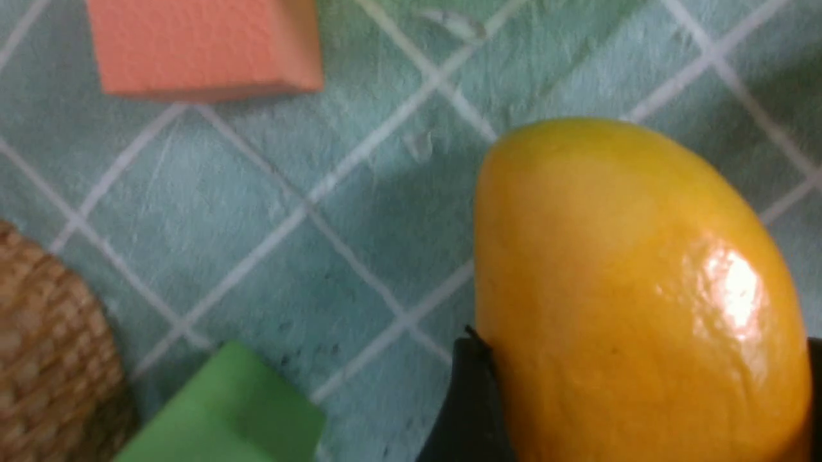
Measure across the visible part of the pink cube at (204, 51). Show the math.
True span ≈ 4.8 cm
Endpoints: (94, 51), (320, 51)
Span in the image = 320 − 94 = 226 px
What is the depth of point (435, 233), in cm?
14.7
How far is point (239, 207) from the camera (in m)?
0.151
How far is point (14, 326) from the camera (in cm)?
13.4
